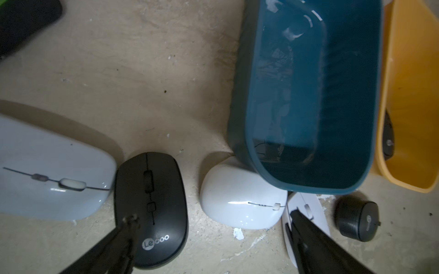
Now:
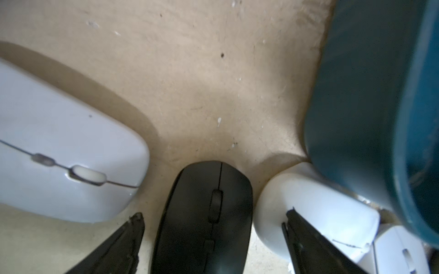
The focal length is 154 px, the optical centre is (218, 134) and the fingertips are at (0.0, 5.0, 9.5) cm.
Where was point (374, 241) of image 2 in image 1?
[287, 202]
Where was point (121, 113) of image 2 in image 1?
[92, 139]
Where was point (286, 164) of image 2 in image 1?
[220, 159]
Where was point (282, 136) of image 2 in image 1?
[215, 141]
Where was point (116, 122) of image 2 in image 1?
[88, 145]
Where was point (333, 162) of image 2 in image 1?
[243, 153]
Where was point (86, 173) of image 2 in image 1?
[71, 183]
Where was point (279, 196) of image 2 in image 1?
[214, 181]
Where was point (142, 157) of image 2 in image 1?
[111, 167]
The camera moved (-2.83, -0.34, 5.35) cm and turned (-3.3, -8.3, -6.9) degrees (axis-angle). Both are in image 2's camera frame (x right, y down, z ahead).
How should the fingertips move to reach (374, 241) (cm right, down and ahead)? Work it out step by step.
In image 1: (287, 202)
Lens distortion: small
Without the rotation = (287, 202) rotated by (3.3, 8.3, 6.9) degrees = (305, 206)
Disparity in x = 305 - 374 = -69 px
Pixels from centre = 305 - 218 = 87 px
Depth = (focal length · move right - pixels from centre · move ahead) / disparity = (154 · (-2.83) - 87 · 5.35) / (-69) = (-435.82 - 465.45) / (-69) = -901.27 / (-69) = 13.1 cm
Right of the camera ≈ 13.4 cm
Down from the camera ≈ 8.6 cm
From the fingertips = (right, down, depth) - fingertips = (13.4, 8.6, 13.1) - (0.0, 5.0, 9.5) = (13.4, 3.6, 3.6) cm
Between the fingers? no
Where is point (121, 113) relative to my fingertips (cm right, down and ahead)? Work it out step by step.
In image 1: (92, 139)
Lens distortion: small
Without the rotation = (92, 139) rotated by (3.3, 8.3, 6.9) degrees = (126, 118)
Disparity in x = 126 - 121 = 5 px, too small to triangulate
Depth by eye ≈ 9.8 cm
Right of the camera = (x - centre x) · depth / focal length = (121 - 218) · 9.8 / 154 = -6.2 cm
Down from the camera = (y - centre y) · depth / focal length = (113 - 134) · 9.8 / 154 = -1.3 cm
From the fingertips = (right, down, depth) - fingertips = (-6.2, -1.3, 9.8) - (0.0, 5.0, 9.5) = (-6.2, -6.3, 0.3) cm
Between the fingers? no
